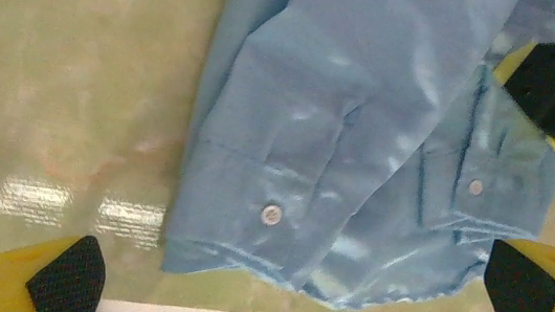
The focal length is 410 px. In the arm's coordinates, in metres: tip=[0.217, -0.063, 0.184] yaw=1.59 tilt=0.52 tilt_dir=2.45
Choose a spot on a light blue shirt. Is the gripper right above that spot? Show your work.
Light blue shirt: at (353, 112)
Where the gripper would land: (203, 125)
Gap right in the image ≈ 0.098 m
Gap up in the image ≈ 0.002 m
Image right, in the arm's axes = (cos(yaw), sin(yaw)) = (cos(1.59), sin(1.59)) = (-0.019, 1.000)
Image up, in the arm's axes = (-sin(yaw), cos(yaw)) = (-1.000, -0.019)
Move = gap right × image right + gap up × image up = 0.098 × (-0.019, 1.000) + 0.002 × (-1.000, -0.019) = (-0.004, 0.098) m
New position = tip + move = (0.217, -0.063) + (-0.004, 0.098) = (0.213, 0.035) m
Distance to move = √((-0.004)² + 0.098²) = 0.098 m
Lined up (within 0.02 m)? 0.098 ≥ 0.02, so no
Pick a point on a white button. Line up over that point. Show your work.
White button: at (271, 215)
Where the gripper would land: (203, 125)
Gap right in the image ≈ 0.037 m
Gap up in the image ≈ -0.055 m
Image right, in the arm's axes = (cos(yaw), sin(yaw)) = (cos(1.59), sin(1.59)) = (-0.019, 1.000)
Image up, in the arm's axes = (-sin(yaw), cos(yaw)) = (-1.000, -0.019)
Move = gap right × image right + gap up × image up = 0.037 × (-0.019, 1.000) + (-0.055) × (-1.000, -0.019) = (0.054, 0.038) m
New position = tip + move = (0.217, -0.063) + (0.054, 0.038) = (0.271, -0.025) m
Distance to move = √(0.054² + 0.038²) = 0.066 m
Lined up to begin with (within 0.02 m)? 0.066 ≥ 0.02, so no
